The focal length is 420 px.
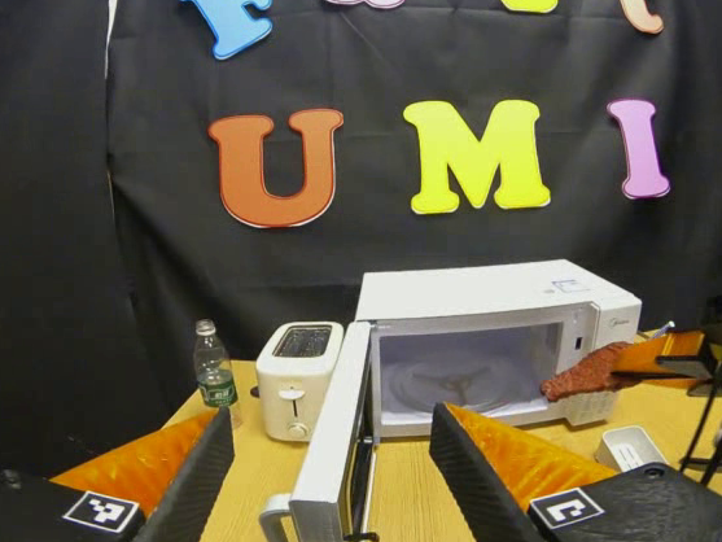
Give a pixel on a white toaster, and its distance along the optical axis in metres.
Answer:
(296, 377), 0.547 metres

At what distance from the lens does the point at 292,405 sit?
0.560 m

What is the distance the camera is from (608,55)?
81.8 centimetres

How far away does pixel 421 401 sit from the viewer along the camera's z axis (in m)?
0.636

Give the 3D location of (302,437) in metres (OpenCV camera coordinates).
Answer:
(-0.084, 0.289, 0.579)

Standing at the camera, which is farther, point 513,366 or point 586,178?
point 586,178

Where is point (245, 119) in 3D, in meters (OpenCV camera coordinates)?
(-0.258, -0.381, 0.844)

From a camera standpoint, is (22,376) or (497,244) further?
(497,244)

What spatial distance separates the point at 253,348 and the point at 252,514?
1.830 ft

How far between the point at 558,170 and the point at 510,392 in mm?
611

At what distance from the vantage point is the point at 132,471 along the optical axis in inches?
3.65

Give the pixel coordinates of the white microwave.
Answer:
(500,335)

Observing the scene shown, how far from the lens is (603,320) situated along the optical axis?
1.566ft

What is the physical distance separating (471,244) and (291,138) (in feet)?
1.615

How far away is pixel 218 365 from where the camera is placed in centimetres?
58.3

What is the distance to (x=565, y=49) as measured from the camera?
82.7cm

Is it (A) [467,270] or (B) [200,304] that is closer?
(A) [467,270]

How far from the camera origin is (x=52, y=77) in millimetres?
592

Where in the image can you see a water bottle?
[215, 367]

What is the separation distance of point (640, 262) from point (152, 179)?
123.9cm
